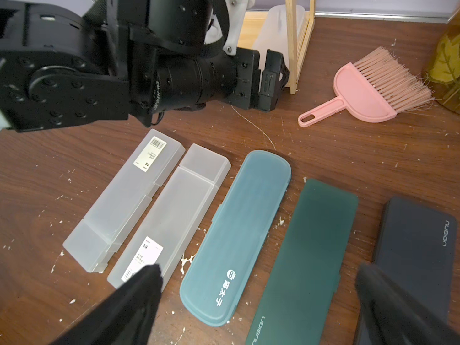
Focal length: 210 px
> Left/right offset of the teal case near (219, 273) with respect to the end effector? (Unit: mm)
42 millimeters left
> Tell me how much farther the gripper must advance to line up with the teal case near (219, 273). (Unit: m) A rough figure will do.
0.12 meters
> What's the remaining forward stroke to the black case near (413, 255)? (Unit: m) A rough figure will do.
0.10 meters
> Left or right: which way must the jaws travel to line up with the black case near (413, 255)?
right
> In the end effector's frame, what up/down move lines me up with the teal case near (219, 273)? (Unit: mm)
156 millimeters down
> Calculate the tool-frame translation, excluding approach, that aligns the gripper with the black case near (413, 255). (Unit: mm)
178 millimeters right, 106 millimeters down
